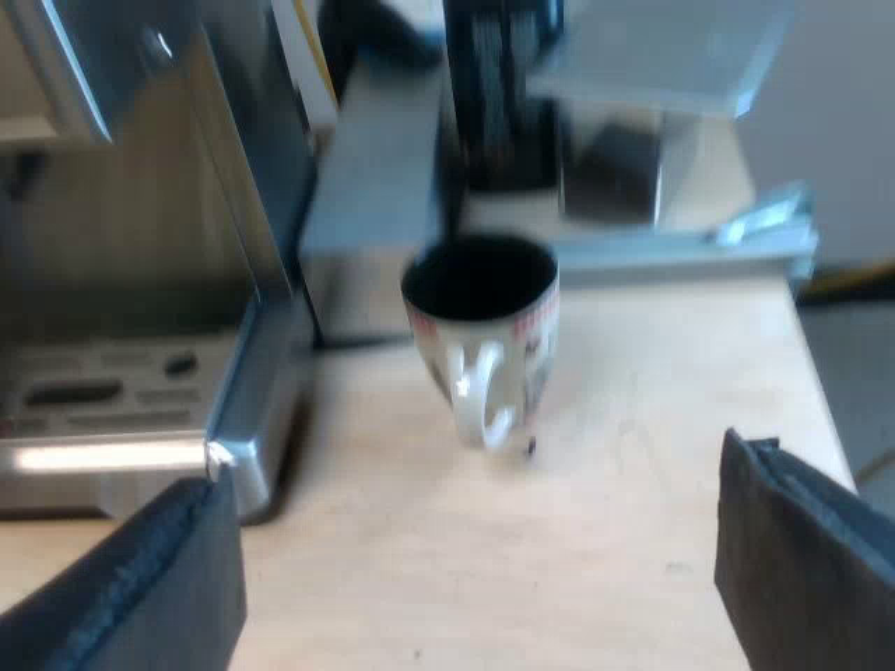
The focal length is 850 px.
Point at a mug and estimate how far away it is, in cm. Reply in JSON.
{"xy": [485, 336], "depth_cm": 41.8}
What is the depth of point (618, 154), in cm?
61.2
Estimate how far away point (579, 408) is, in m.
0.502
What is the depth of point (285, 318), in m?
0.507
